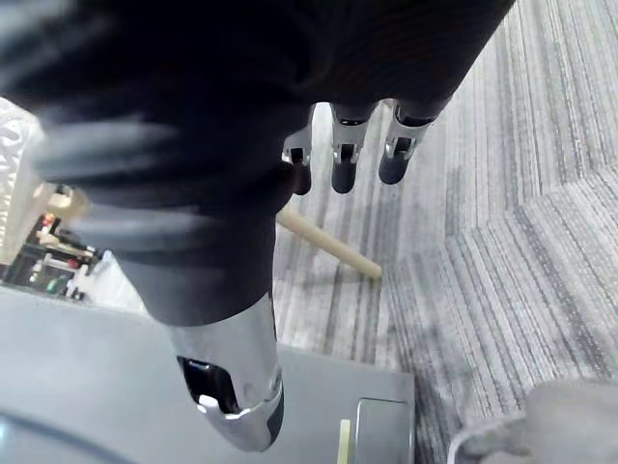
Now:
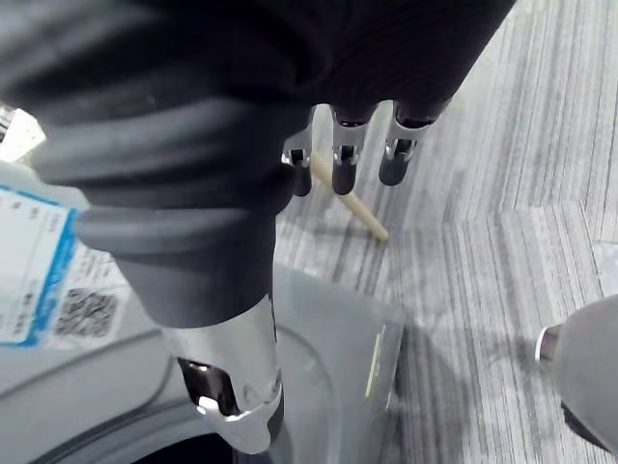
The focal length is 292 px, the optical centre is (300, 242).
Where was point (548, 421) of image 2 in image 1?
out of view
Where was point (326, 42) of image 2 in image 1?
on the gripper
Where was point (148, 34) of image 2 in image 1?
on the gripper
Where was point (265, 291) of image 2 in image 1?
on the gripper
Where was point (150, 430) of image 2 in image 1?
out of view
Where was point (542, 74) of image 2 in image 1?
[527, 36]
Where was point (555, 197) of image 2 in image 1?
[599, 161]
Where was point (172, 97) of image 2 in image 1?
on the gripper
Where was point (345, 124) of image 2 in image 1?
on the gripper
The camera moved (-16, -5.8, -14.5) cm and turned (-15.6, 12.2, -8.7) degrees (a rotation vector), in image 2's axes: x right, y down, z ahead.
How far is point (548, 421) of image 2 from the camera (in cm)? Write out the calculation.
Same point in image 1: out of view, so can't triangulate
Depth by eye ≈ 42.0 cm
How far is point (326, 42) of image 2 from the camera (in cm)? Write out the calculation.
Same point in image 1: it moves with the camera, so can't triangulate
Depth by eye ≈ 4.8 cm
